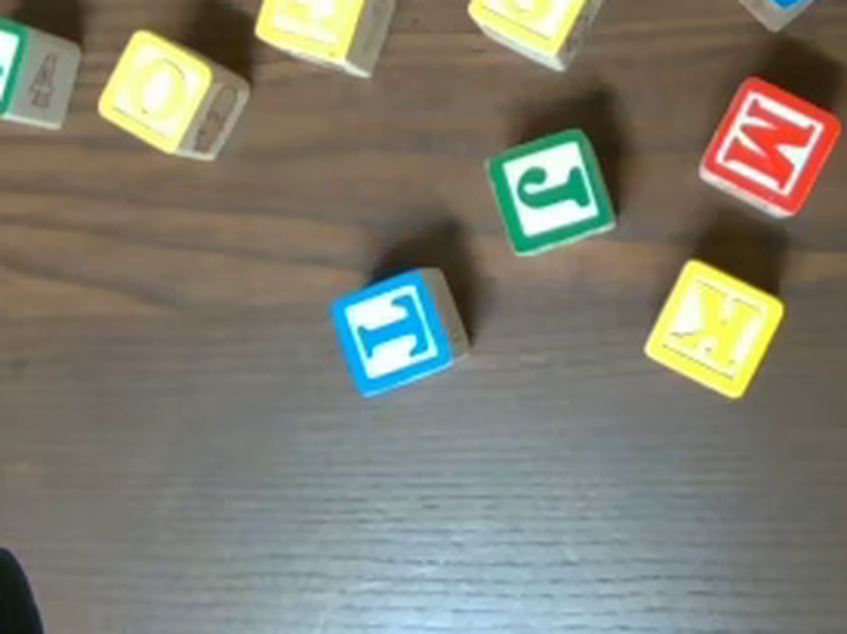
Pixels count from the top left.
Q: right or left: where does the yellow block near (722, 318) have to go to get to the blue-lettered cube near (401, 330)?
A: left
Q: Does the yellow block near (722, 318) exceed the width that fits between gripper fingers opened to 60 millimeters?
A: no
